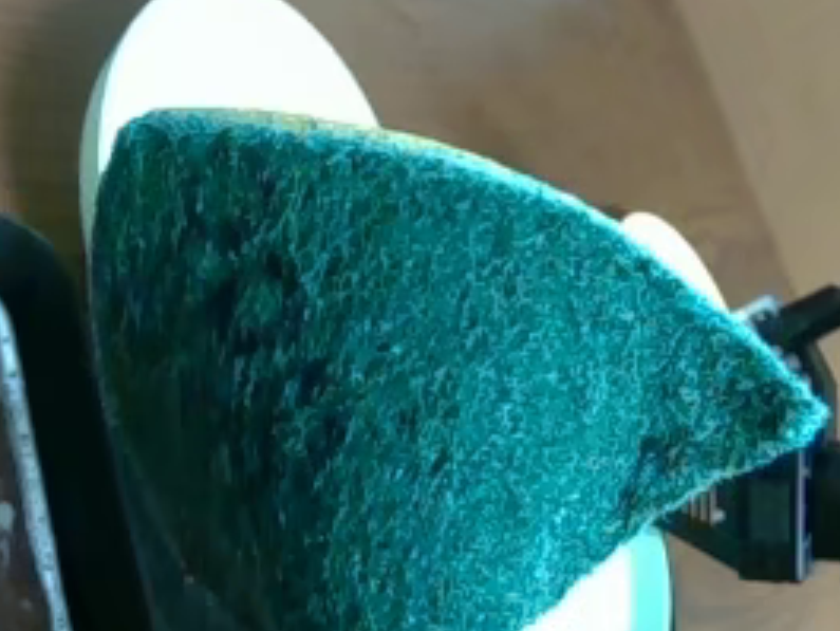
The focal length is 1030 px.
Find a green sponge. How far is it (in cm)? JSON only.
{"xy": [429, 388], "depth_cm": 8.3}
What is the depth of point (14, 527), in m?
0.30
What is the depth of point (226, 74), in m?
0.42
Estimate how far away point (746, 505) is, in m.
0.46
